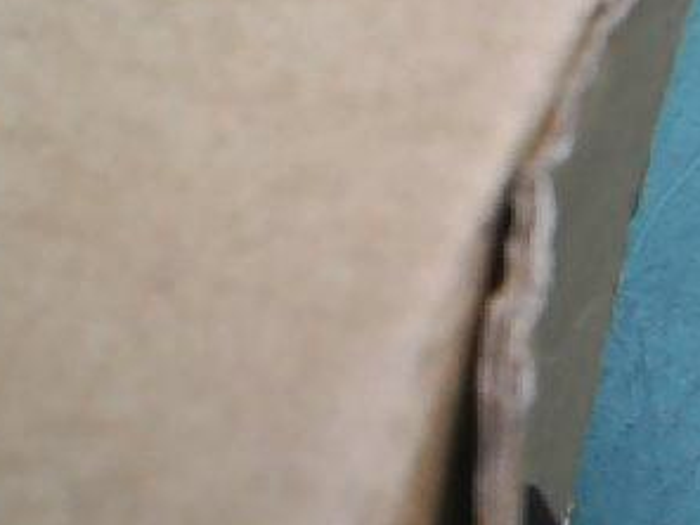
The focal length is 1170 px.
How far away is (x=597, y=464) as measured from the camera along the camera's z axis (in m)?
0.249

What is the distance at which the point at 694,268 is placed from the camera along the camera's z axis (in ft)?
0.858

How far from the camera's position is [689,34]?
0.283 m

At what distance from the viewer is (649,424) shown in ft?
0.821

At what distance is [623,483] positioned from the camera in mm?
246

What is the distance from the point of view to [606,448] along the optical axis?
0.819ft
